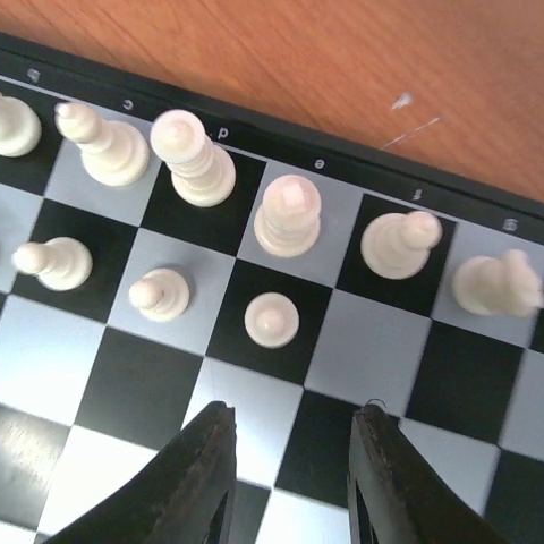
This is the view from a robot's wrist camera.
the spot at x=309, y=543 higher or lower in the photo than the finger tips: lower
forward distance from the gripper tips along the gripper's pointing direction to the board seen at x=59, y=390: 3.2 cm
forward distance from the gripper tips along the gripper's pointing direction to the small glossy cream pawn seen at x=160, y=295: 3.0 cm
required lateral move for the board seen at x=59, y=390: left
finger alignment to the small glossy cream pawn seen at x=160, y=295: left 3.6 cm / up 1.6 cm
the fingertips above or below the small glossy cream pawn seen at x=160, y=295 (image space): below
